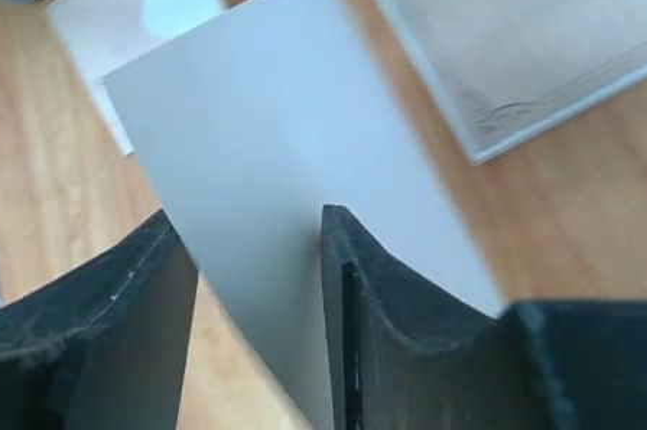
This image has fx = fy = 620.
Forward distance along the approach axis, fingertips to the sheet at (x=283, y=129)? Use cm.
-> 2.1 centimetres
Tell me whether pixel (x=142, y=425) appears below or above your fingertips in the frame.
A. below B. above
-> A
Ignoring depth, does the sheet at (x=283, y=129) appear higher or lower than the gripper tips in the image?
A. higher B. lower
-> A
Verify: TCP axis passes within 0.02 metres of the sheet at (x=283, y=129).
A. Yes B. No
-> A
